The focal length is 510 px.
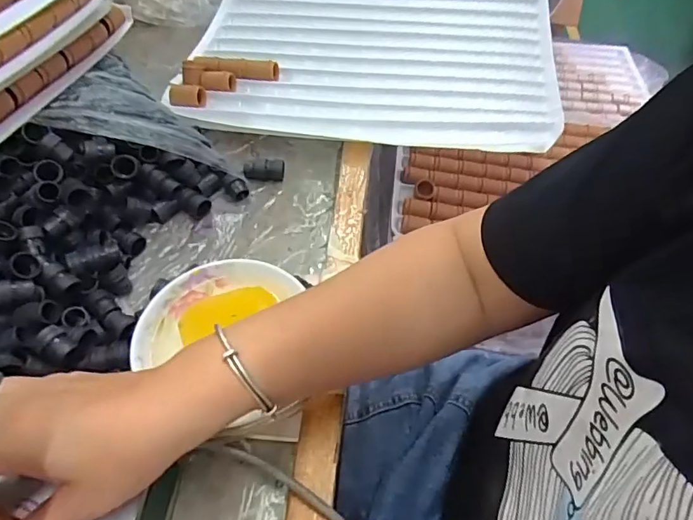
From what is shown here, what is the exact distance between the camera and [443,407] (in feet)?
1.444

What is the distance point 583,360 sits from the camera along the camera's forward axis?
245mm

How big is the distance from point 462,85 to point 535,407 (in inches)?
15.76

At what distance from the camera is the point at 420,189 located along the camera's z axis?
658 mm

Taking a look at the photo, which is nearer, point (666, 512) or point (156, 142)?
point (666, 512)

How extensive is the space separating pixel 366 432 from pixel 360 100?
1.146ft

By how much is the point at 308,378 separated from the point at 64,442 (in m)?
0.123

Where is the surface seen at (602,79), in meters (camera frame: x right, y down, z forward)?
(0.511, -0.362, 0.955)

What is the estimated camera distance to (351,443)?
44.8 cm

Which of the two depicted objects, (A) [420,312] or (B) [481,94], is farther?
(B) [481,94]

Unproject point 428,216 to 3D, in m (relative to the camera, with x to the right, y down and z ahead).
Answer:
(0.106, -0.057, 0.643)

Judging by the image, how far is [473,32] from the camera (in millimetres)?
630

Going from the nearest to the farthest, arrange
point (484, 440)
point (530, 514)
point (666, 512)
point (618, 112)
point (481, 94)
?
point (666, 512)
point (530, 514)
point (484, 440)
point (481, 94)
point (618, 112)

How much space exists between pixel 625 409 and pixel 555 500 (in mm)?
71

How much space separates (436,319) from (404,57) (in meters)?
0.407

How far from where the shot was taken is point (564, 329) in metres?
0.271

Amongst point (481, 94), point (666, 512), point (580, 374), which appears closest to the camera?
point (666, 512)

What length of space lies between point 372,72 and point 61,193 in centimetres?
36.0

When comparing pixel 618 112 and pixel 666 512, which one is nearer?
pixel 666 512

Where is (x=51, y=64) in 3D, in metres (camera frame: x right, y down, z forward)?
(-0.264, -0.177, 0.455)

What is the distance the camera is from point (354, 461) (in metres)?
0.445

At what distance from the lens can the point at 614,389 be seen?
0.230m

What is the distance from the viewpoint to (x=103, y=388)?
28.2 cm
